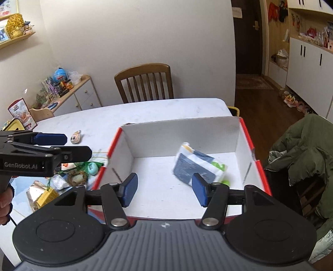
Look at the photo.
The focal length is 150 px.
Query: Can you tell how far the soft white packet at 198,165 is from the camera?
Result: about 30.5 cm
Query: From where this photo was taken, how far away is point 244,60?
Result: about 235.9 cm
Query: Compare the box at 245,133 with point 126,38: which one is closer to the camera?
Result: the box at 245,133
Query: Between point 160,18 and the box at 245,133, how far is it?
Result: about 112.5 cm
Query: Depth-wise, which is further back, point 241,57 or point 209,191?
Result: point 241,57
